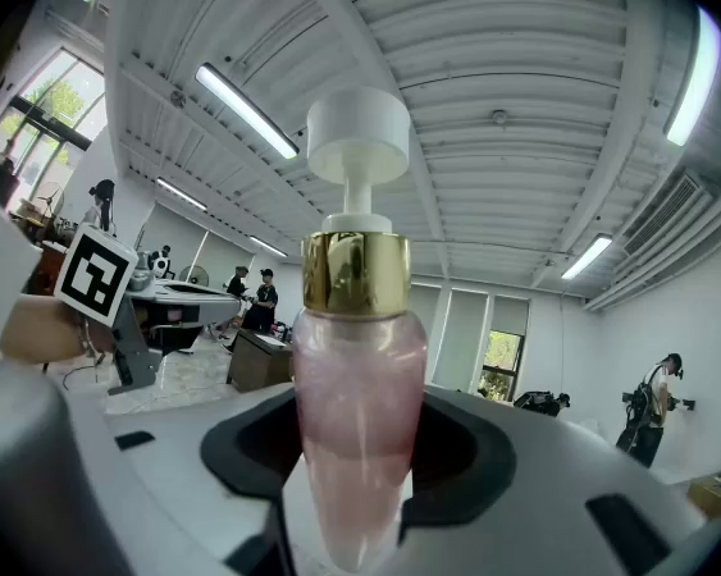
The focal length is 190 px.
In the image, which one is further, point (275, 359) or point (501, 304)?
point (501, 304)

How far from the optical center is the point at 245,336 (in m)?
2.033

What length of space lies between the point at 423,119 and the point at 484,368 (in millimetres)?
3942

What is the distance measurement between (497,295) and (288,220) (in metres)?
4.429

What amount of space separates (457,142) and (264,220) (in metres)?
4.086

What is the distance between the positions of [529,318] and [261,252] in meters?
7.229

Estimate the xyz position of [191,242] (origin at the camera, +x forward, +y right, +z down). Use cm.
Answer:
(434.0, -472.8, -130.4)

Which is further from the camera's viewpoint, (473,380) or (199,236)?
(199,236)

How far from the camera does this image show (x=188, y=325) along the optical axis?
159 mm

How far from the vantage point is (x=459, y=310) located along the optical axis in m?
3.623

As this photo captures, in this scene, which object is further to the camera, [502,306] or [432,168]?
[502,306]

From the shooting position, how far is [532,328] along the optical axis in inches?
110.10

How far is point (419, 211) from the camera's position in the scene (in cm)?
241.8

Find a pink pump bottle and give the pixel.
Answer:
(356, 400)

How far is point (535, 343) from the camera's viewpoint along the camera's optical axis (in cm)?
268.6

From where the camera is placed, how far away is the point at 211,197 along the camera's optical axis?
3359mm

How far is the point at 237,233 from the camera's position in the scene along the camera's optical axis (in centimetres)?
513.0

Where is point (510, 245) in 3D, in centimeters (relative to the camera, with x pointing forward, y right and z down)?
(230.7, 210.9, -61.6)
